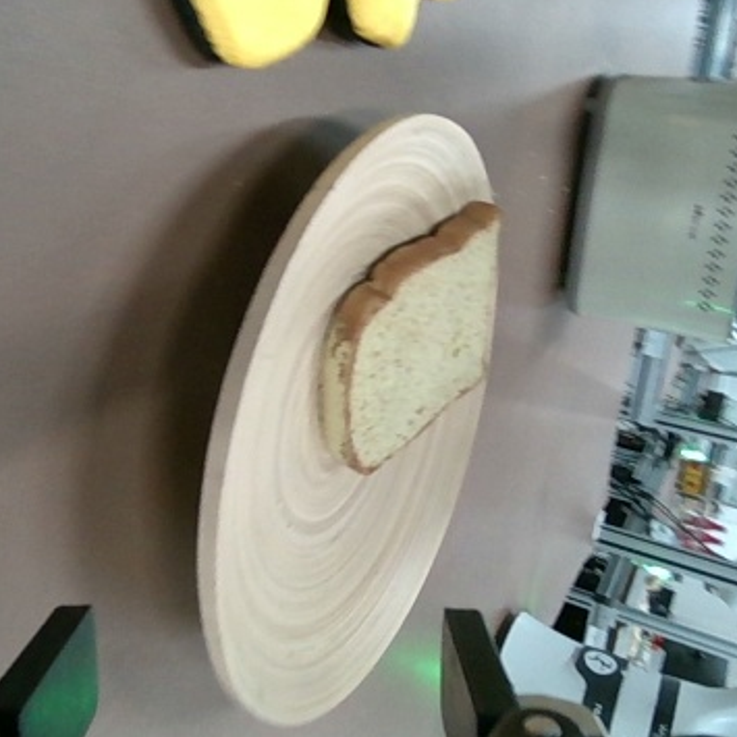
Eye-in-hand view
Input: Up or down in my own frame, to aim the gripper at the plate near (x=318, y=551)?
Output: down
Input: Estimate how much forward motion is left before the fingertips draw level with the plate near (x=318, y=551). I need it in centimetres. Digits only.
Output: 25.4
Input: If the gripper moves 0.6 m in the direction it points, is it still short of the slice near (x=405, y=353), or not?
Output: No
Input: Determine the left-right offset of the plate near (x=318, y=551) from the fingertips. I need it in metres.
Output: right 0.010
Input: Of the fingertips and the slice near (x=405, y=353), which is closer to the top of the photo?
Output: The slice near (x=405, y=353)
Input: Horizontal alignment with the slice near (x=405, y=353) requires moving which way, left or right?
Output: right
